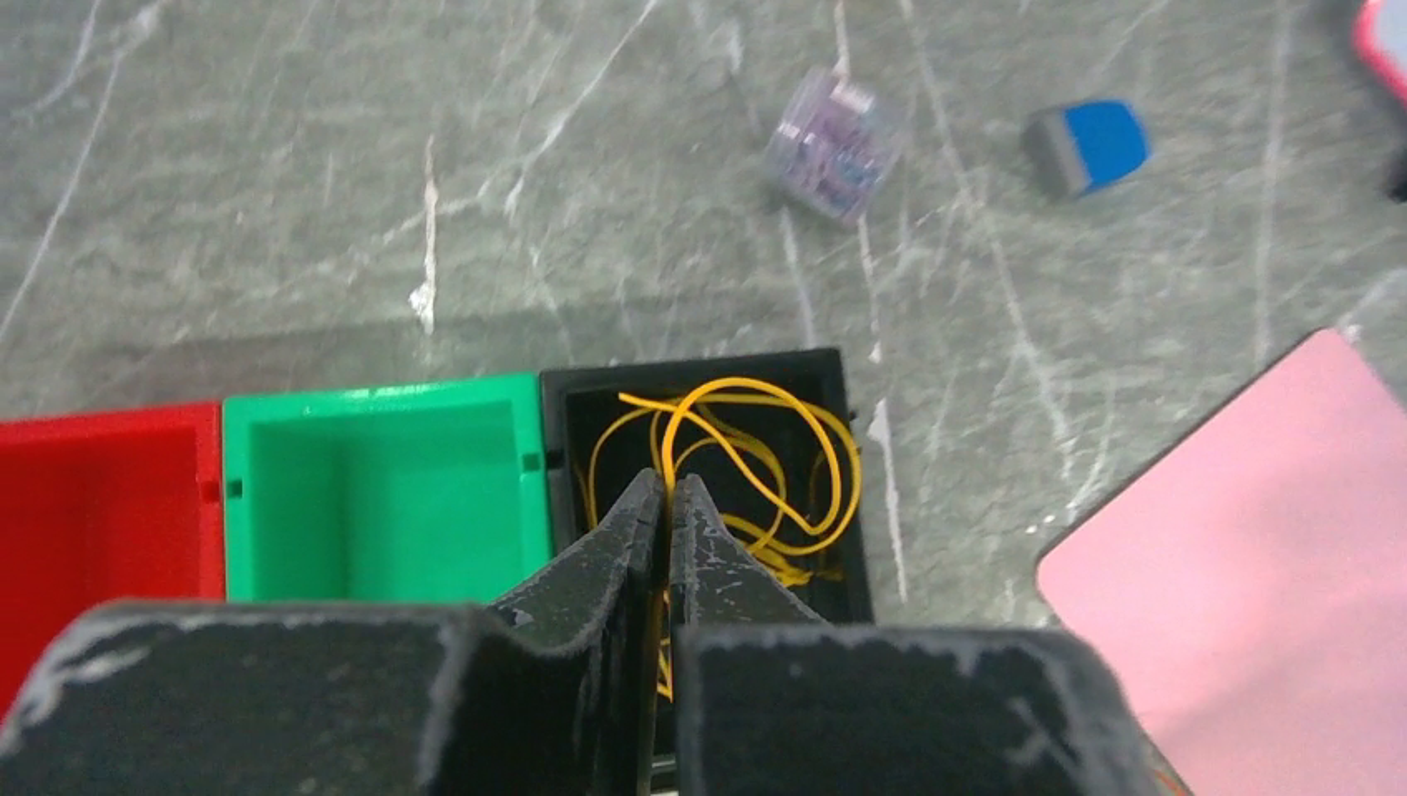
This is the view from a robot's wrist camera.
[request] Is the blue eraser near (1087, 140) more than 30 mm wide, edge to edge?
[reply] yep
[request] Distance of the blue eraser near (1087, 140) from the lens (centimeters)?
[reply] 36.3 cm
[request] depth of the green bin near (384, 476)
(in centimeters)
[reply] 34.3 cm
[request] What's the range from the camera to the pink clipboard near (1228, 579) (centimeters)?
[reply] 35.7 cm
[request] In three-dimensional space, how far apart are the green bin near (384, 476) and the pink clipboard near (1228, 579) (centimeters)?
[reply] 42.2 cm
